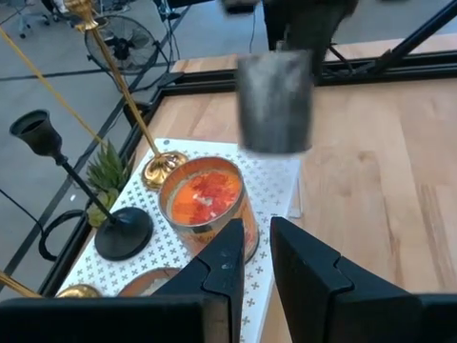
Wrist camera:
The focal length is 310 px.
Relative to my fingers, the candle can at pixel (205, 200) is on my left.
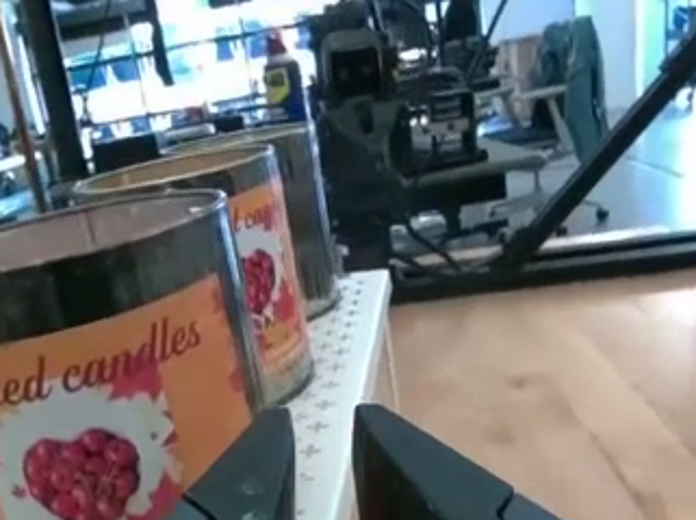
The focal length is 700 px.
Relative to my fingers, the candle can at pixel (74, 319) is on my left.
